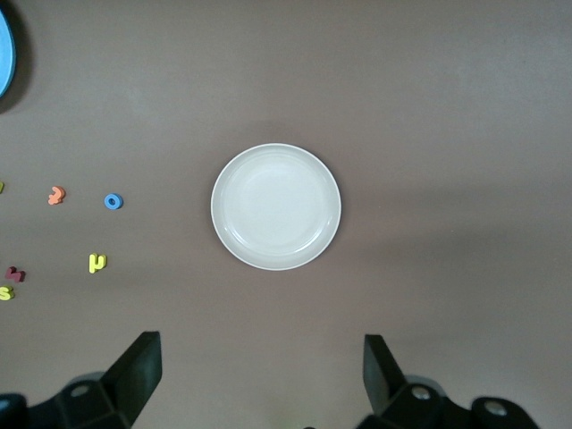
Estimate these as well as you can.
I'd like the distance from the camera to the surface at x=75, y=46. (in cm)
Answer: I'd say 50.4 cm.
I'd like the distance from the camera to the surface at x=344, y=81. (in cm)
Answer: I'd say 50.8 cm.
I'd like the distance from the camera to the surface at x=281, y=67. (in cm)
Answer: I'd say 50.5 cm.
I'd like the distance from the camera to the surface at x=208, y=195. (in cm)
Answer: I'd say 55.1 cm.
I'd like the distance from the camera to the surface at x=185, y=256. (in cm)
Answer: I'd say 57.6 cm.
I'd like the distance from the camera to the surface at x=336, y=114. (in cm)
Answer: I'd say 51.9 cm.
